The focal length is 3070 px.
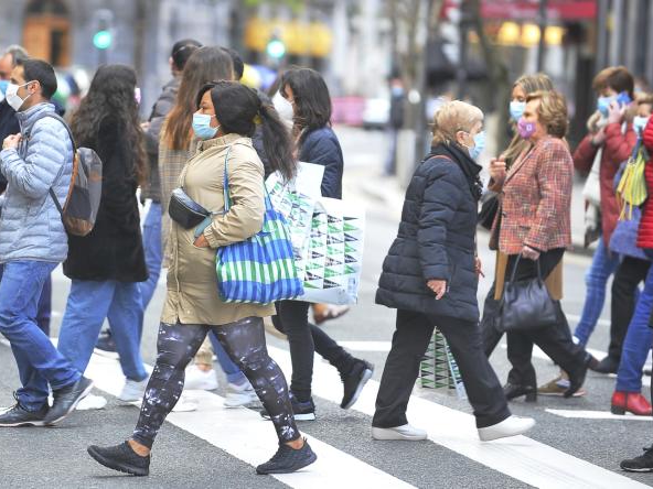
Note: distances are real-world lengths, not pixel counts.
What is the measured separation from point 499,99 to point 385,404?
35906mm

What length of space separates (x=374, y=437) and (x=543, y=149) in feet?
8.06

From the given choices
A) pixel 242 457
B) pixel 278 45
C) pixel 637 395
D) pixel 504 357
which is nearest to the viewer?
pixel 242 457

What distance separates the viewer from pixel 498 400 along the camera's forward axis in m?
15.2

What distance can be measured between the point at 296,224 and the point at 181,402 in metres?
1.60

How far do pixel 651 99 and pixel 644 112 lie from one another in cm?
12

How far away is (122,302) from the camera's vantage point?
55.3ft

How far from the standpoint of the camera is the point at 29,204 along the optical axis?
49.6 feet

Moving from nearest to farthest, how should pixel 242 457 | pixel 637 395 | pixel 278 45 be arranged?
pixel 242 457, pixel 637 395, pixel 278 45

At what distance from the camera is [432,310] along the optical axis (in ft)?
48.4

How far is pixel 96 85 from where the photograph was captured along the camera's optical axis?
52.4 feet

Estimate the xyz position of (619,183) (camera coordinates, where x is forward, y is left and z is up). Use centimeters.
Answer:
(1835, -175, 37)

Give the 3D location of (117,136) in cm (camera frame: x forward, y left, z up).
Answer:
(1601, 109, 57)

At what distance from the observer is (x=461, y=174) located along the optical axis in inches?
580

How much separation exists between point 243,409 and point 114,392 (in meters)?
1.09

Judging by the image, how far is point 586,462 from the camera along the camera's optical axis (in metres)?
14.9

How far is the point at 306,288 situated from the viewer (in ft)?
51.5

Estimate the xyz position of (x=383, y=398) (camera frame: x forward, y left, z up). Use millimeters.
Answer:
(15383, -285, -771)

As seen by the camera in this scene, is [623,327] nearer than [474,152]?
No

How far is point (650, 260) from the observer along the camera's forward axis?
18223mm

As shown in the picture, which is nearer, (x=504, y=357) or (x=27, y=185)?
(x=27, y=185)

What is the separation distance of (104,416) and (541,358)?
5647 mm
